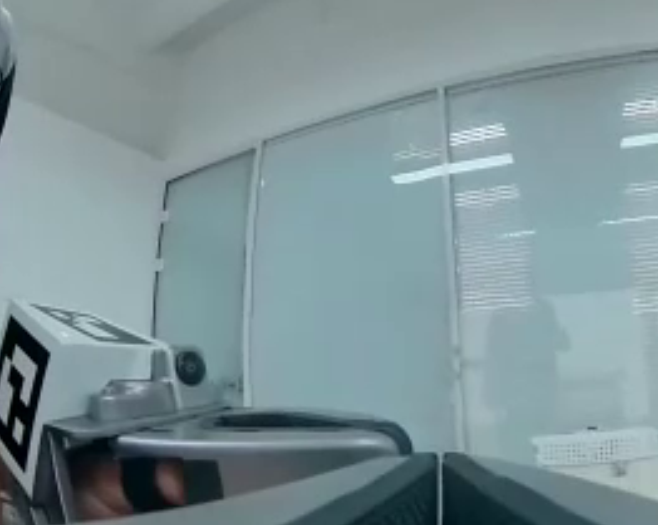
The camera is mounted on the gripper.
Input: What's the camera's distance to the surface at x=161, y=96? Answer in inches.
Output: Approximately 112.1in.
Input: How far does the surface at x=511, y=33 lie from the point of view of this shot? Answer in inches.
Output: Roughly 57.1in from the viewpoint.
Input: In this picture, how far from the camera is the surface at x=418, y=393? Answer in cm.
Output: The camera is 145.7cm from the surface at x=418, y=393.
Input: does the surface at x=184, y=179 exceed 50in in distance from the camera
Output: yes
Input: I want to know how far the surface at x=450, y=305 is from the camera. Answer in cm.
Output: Somewhere near 143.4cm.
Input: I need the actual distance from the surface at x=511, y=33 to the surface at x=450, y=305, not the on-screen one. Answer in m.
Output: About 1.283m, straight-line.
